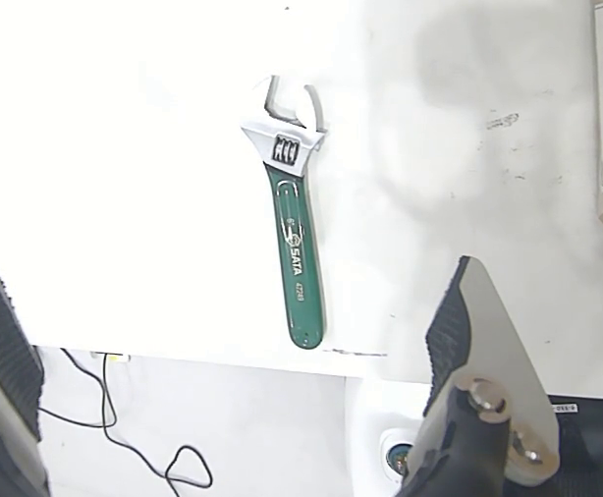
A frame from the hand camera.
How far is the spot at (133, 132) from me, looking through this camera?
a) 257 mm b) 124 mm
a)
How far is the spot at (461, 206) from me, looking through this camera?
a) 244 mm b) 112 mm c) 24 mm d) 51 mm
a)
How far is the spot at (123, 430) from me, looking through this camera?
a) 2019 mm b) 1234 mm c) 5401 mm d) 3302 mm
b)
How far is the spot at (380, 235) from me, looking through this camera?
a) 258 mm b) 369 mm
a)
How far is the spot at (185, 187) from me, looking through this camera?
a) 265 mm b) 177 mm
a)
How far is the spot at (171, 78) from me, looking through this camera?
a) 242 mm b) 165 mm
a)
